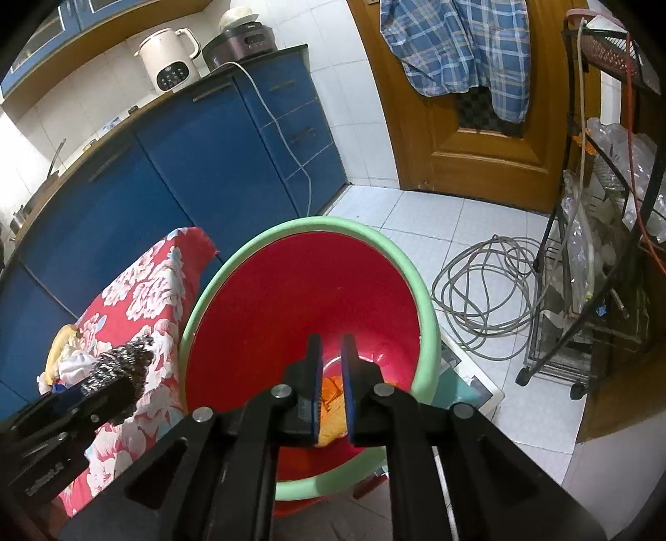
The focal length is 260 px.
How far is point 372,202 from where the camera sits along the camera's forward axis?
3.833 ft

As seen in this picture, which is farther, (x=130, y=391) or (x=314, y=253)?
(x=314, y=253)

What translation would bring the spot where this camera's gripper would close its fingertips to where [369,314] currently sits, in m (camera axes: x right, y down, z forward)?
(0.050, 0.015, 0.210)

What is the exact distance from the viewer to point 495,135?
689 mm

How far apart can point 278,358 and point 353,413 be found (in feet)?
1.01

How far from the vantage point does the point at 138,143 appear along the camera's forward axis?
0.48m

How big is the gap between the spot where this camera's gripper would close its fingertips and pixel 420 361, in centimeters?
5.8

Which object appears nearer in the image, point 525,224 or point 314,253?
point 314,253

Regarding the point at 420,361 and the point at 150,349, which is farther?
the point at 150,349

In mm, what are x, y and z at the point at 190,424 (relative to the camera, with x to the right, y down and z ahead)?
(-42, 44, 58)

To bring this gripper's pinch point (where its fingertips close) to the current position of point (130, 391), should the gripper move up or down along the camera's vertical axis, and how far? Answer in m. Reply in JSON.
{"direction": "down", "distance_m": 0.040}

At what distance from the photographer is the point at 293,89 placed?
0.83 meters

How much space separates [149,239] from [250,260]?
0.55 meters

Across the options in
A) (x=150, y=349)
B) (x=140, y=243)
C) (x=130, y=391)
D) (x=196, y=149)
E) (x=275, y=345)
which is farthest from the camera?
(x=196, y=149)

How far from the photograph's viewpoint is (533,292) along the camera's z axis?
0.63 meters

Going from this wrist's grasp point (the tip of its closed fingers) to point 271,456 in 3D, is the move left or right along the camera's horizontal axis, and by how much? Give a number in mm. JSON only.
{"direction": "left", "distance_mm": 17}

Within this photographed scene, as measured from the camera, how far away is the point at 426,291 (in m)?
0.17

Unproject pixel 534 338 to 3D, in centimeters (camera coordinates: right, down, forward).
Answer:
(52.7, 16.4, 49.3)

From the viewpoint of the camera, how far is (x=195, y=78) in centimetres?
58.8

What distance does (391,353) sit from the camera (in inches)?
15.01

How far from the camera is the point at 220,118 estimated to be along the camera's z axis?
2.151 ft

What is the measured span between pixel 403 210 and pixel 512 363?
2.508ft

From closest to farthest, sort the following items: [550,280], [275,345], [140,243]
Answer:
[275,345] < [550,280] < [140,243]

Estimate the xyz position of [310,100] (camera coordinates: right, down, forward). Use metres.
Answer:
(-0.091, -0.763, 0.925)

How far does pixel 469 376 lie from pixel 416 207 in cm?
87.4

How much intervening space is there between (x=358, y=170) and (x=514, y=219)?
0.78 meters

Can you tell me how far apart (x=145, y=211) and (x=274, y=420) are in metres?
0.74
